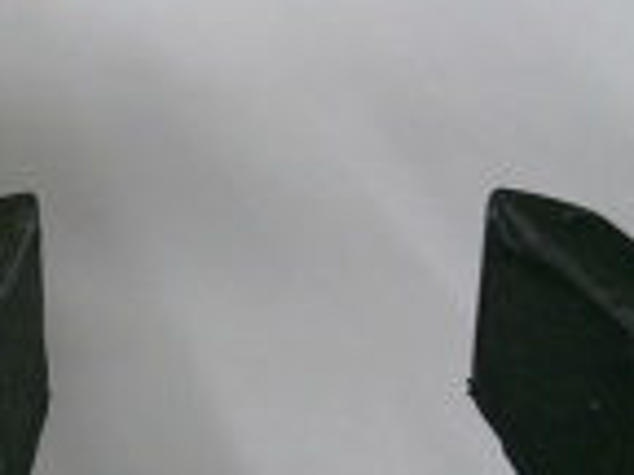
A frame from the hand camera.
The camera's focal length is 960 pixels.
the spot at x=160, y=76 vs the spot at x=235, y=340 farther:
The spot at x=160, y=76
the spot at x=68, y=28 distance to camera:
16 in
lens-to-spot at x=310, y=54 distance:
15 in
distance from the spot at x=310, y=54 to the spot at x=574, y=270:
12 in
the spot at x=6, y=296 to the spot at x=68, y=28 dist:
13 in
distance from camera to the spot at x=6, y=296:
3 in
